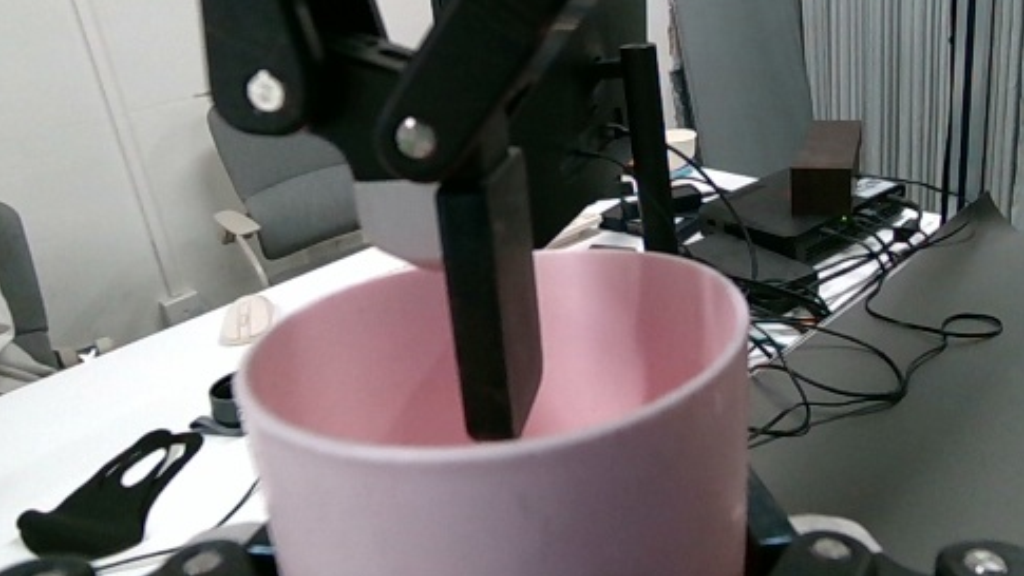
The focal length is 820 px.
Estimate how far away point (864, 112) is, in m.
2.469
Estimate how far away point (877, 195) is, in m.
1.158
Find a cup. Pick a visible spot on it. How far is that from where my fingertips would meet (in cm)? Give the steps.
Where the fingertips would meet: pixel (544, 501), depth: about 16.4 cm
Cup: pixel (486, 522), depth: about 8.3 cm
Forward = object depth - fingertip depth = 8.3 - 16.4 = -8.1 cm
Right of the fingertips: about -0.1 cm
Down from the fingertips: about -2.9 cm
Total distance = sqrt(forward^2 + right^2 + down^2) = sqrt((-8.1)^2 + (-0.1)^2 + (-2.9)^2) = 8.6 cm
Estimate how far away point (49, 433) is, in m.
0.903
